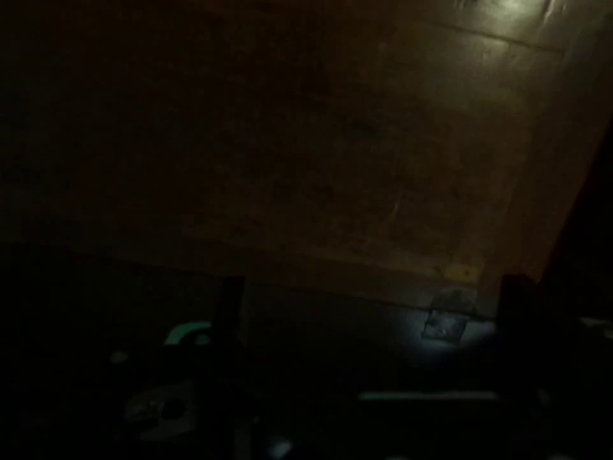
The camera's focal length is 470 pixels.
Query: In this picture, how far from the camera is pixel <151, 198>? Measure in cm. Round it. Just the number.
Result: 43
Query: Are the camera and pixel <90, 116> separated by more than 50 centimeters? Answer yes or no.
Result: No
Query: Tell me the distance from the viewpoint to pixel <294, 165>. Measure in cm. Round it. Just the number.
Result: 43
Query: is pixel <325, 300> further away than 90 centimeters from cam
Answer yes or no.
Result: No
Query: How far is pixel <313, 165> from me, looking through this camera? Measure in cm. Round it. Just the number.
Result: 43
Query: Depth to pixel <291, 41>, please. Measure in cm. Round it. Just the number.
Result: 39
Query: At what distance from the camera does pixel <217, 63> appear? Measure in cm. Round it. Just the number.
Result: 39
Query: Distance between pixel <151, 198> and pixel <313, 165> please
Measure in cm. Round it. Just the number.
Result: 15
